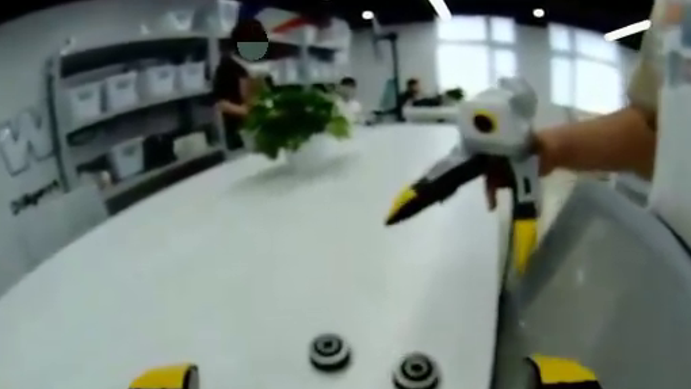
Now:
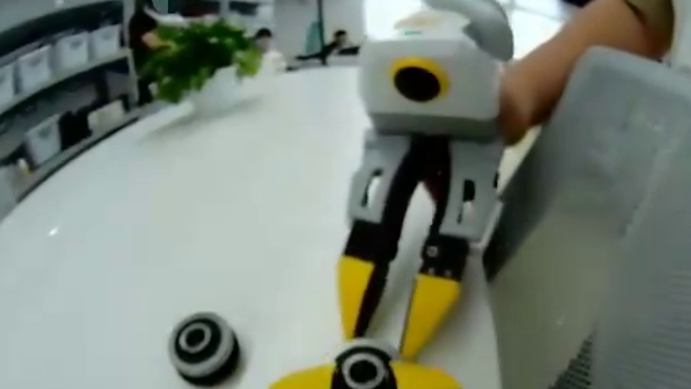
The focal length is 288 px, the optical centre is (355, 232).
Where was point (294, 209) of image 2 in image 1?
[383, 273]
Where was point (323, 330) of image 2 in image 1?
[398, 347]
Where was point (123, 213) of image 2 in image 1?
[246, 255]
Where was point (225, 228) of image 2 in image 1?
[336, 281]
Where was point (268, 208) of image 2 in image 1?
[365, 270]
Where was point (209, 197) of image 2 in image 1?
[320, 255]
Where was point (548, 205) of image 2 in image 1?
[543, 285]
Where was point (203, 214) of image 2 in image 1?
[318, 269]
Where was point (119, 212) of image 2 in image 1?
[242, 253]
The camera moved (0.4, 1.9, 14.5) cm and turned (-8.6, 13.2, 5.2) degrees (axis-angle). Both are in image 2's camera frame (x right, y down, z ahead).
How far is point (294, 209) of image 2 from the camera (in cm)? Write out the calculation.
In image 1: (383, 273)
Lens distortion: small
Without the rotation = (383, 273) rotated by (8.6, -13.2, -5.2) degrees = (318, 230)
Shift in x = 318 - 294 = 24 px
Pixels from centre = 318 - 355 = -37 px
Depth = (focal length * move right - pixels from centre * move ahead) / shift = (288 * 0.4 - (-37) * 14.5) / 24 = (115.2 - (-536.5)) / 24 = 651.7 / 24 = 27.2 cm
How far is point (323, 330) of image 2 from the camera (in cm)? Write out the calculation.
In image 1: (398, 347)
Lens distortion: too large to triangulate
Depth ~ 16.3 cm
